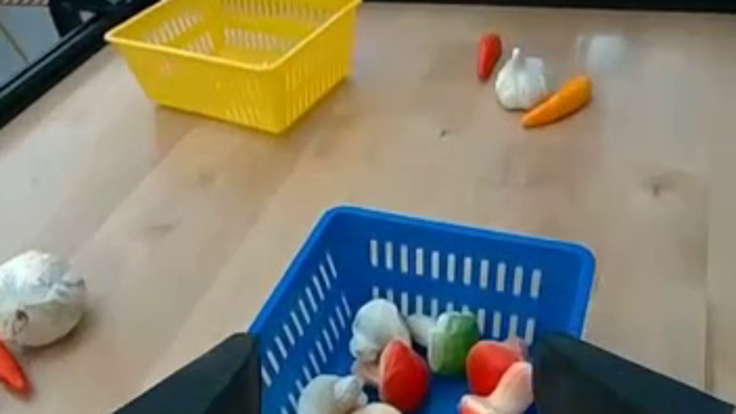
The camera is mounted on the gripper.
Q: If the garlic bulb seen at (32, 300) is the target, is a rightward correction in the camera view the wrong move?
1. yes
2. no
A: 1
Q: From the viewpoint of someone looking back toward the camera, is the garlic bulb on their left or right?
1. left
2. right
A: 2
